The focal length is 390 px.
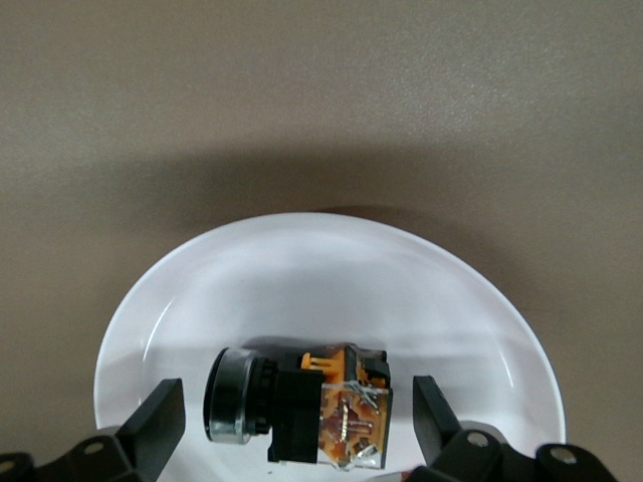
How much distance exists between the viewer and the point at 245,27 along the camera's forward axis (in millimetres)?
139

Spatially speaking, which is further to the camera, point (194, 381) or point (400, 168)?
point (194, 381)

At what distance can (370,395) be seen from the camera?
0.139 m

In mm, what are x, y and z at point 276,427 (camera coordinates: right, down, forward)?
(-17, 67, 140)

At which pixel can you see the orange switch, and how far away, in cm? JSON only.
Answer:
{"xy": [302, 407], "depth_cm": 13.9}

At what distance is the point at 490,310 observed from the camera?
5.75 inches

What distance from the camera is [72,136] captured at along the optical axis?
15.6 centimetres

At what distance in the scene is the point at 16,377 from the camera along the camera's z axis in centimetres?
18.9

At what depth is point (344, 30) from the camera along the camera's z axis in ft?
0.444

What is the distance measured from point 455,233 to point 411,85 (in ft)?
0.186

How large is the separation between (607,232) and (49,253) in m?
0.228

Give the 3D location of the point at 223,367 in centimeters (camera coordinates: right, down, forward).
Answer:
(-3.7, 4.6, 14.4)

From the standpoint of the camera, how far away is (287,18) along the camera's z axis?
136 millimetres

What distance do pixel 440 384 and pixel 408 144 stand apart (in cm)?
9.8

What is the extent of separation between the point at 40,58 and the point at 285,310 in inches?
5.41

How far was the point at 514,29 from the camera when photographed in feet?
0.424

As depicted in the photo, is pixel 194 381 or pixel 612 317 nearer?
pixel 612 317
